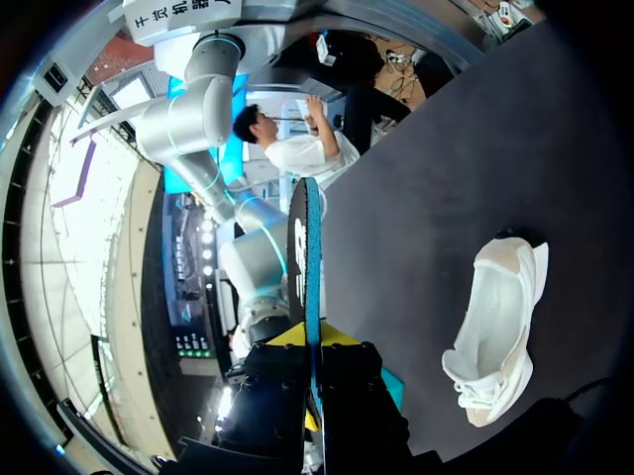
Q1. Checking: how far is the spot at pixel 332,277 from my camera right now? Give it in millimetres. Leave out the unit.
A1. 938

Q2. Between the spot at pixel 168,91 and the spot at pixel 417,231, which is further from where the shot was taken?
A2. spot at pixel 168,91

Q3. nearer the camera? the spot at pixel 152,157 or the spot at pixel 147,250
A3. spot at pixel 152,157

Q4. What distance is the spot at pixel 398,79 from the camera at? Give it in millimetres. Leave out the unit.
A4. 1241

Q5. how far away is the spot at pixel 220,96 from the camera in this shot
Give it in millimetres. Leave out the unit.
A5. 266

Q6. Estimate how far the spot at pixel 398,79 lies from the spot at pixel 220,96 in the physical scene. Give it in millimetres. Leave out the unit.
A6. 1699

